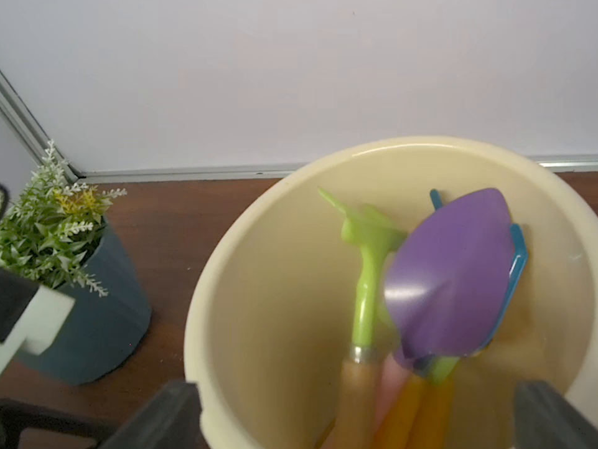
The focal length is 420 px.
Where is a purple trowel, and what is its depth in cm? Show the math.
Location: (452, 278)
Edge pixels: (386, 306), (527, 251)
Size in pixels = sqrt((527 - 386)^2 + (306 - 251)^2) = 151 px
Actual size ≈ 9.3 cm
Depth = focal length * actual size / size in pixels = 420 * 9.3 / 151 = 25.9 cm
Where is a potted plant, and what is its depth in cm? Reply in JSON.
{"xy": [53, 242], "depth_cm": 36.8}
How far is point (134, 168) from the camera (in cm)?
73.6
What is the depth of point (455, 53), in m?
0.48
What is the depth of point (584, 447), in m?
0.07
